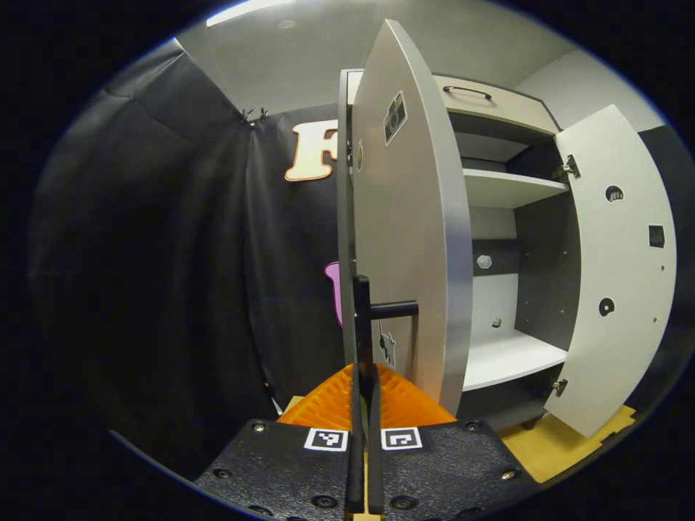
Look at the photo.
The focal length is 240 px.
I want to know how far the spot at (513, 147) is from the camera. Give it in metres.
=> around 0.433 metres
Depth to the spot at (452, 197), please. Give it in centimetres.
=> around 10.3 centimetres
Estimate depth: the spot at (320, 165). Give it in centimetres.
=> around 74.1 centimetres
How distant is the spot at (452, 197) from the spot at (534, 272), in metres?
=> around 0.613 metres
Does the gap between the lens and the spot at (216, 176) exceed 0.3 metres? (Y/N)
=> Y
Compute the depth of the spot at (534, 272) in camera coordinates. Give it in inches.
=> around 19.4 inches
